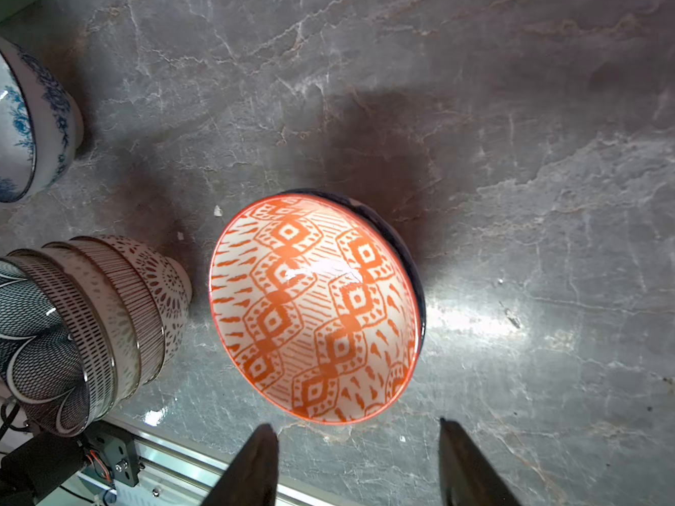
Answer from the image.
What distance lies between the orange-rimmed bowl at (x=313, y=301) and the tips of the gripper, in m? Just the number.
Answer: 0.13
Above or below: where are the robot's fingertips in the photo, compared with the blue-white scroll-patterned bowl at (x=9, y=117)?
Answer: below
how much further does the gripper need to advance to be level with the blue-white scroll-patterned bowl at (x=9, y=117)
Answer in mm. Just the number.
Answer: 246
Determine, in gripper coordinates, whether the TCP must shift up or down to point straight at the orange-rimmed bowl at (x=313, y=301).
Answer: down
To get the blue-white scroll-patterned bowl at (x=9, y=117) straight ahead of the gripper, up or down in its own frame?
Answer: up
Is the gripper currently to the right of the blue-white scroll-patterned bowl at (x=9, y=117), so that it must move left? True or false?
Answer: true
